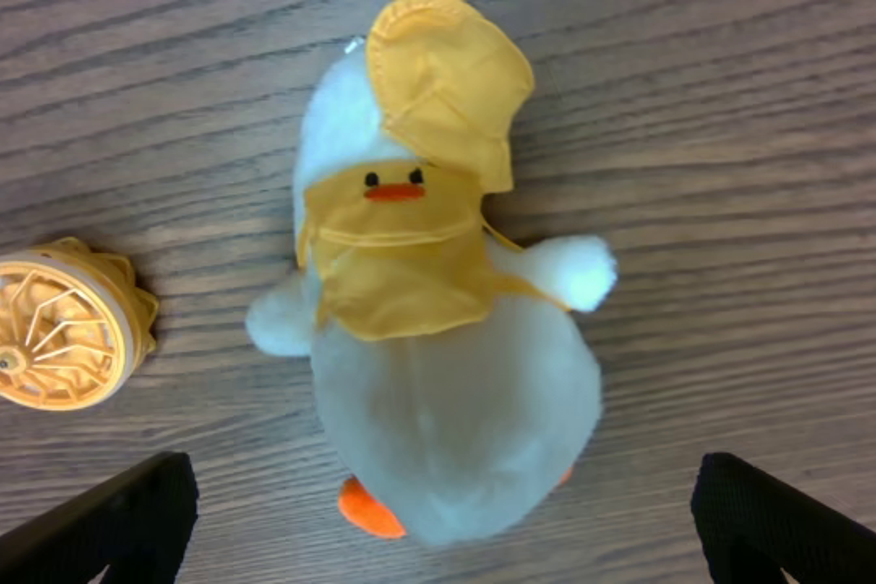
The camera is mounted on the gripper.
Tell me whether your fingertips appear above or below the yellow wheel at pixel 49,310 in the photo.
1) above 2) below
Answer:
2) below
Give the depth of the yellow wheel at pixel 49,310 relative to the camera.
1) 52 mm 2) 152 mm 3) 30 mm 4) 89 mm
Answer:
2) 152 mm
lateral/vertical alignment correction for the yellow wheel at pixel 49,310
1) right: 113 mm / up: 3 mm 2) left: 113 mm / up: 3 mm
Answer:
2) left: 113 mm / up: 3 mm
